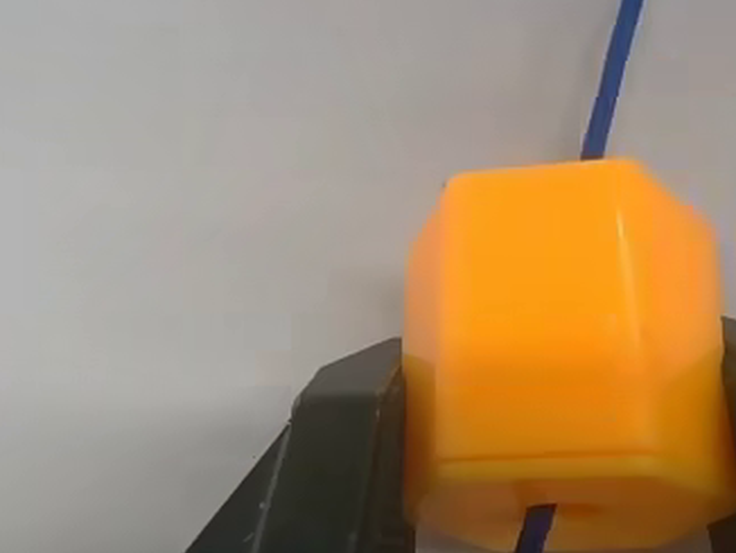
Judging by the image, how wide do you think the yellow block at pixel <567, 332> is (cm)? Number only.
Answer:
3.0
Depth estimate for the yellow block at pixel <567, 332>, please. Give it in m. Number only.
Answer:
0.077
